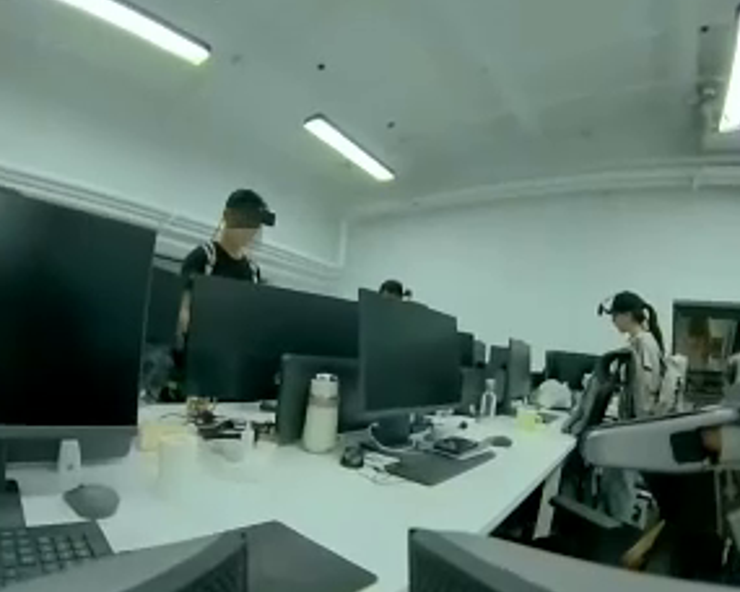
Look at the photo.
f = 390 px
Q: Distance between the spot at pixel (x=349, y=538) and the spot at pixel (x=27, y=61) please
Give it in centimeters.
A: About 407.0 centimeters.
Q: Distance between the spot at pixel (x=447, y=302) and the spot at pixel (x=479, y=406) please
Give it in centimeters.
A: About 249.0 centimeters.
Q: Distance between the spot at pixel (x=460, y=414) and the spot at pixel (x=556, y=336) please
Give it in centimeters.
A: About 224.1 centimeters.
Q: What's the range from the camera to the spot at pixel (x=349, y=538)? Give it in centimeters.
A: Somewhere near 50.2 centimeters.
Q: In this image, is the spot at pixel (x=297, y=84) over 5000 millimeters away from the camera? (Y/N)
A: N
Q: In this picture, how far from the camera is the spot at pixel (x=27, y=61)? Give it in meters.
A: That's 2.331 meters.
